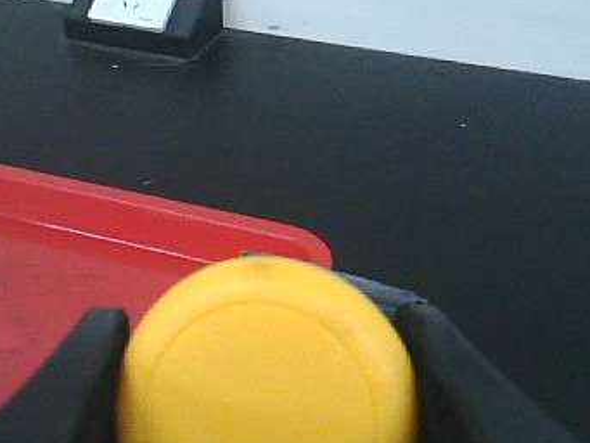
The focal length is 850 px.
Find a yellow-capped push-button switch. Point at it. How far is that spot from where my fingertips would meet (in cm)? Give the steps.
Where the fingertips would meet: pixel (260, 370), depth ≈ 12.0 cm
Yellow-capped push-button switch: pixel (267, 385), depth ≈ 10.1 cm
Forward = object depth − fingertip depth = 10.1 − 12.0 = -1.9 cm
Right of the fingertips ≈ 0.1 cm
Down from the fingertips ≈ -0.3 cm
Total distance = √(forward² + right² + down²) = √((-1.9)² + 0.1² + (-0.3)²) = 1.9 cm
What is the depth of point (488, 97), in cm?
80.0
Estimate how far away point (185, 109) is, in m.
0.780
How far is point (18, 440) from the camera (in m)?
0.083
